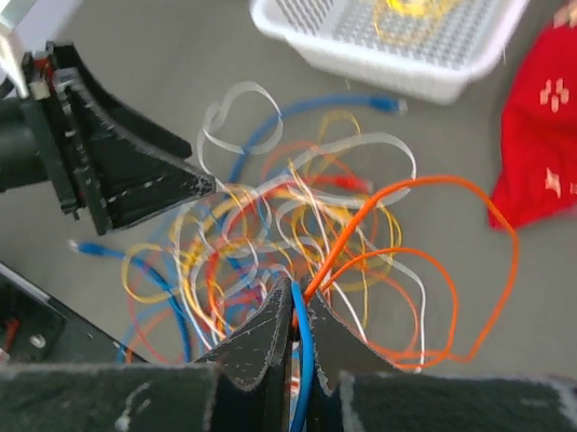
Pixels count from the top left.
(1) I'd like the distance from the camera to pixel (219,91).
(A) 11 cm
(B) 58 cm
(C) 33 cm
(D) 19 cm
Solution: (B) 58 cm
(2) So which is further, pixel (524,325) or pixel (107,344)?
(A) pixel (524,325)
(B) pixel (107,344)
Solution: (B) pixel (107,344)
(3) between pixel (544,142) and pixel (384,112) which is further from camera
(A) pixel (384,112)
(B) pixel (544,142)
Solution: (A) pixel (384,112)
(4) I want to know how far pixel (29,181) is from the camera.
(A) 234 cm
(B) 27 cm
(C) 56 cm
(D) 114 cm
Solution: (B) 27 cm
